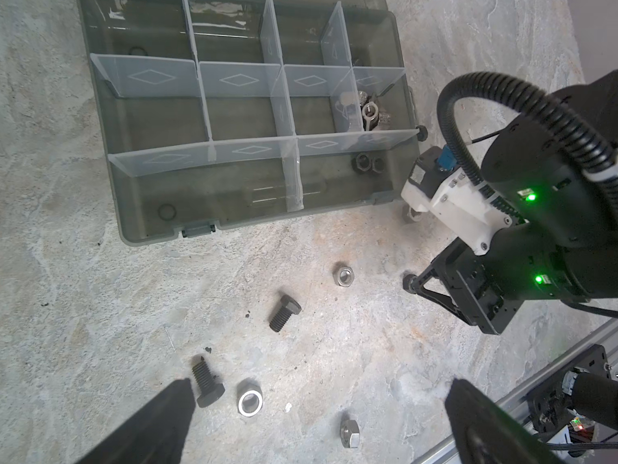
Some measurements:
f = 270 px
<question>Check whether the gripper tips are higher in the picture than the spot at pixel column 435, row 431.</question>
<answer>Yes.</answer>
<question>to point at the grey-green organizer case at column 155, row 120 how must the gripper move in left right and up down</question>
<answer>The offset is 154 mm to the left and 63 mm up.</answer>
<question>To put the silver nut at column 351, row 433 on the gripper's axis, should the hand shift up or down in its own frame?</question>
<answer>In the tool frame, pointing straight at the silver nut at column 351, row 433 requires the gripper to move down.</answer>
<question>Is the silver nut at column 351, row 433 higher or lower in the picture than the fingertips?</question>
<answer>The silver nut at column 351, row 433 is lower in the picture.</answer>
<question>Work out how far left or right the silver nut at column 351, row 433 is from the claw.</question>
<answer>Something like 34 mm to the right.</answer>
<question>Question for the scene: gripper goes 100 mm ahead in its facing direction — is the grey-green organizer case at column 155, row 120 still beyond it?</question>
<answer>yes</answer>
